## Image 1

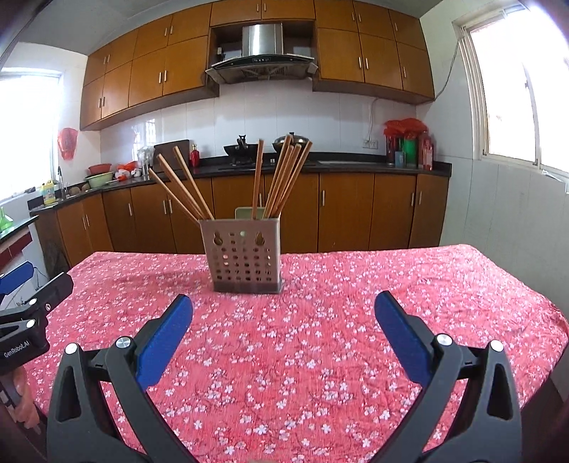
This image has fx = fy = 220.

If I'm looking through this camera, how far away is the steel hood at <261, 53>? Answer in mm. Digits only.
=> 1376
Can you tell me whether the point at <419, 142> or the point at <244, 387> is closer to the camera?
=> point at <244, 387>
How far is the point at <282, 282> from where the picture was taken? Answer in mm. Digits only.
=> 426
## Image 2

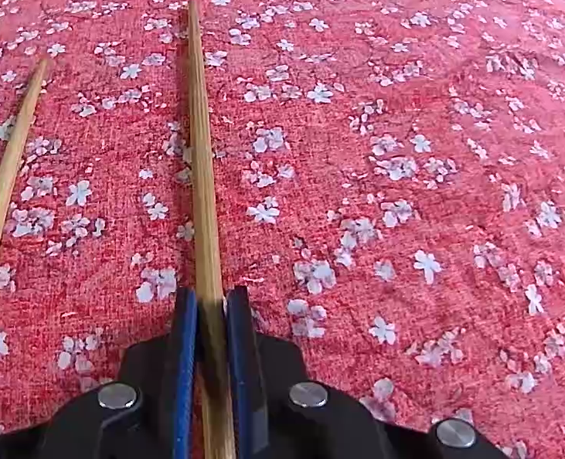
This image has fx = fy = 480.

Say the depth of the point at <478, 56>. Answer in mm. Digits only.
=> 232
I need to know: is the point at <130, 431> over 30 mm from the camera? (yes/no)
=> yes
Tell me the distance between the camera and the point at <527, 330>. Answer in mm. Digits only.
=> 139
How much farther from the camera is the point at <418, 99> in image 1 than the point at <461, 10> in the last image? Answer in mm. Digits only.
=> 1302
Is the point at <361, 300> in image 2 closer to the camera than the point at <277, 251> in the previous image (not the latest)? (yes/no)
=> yes
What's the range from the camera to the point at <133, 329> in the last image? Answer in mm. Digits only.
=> 127
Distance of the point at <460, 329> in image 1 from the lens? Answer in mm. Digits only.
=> 245
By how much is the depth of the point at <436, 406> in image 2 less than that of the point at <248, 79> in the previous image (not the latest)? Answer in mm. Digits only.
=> 1550
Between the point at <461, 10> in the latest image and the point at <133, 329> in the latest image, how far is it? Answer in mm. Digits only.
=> 269
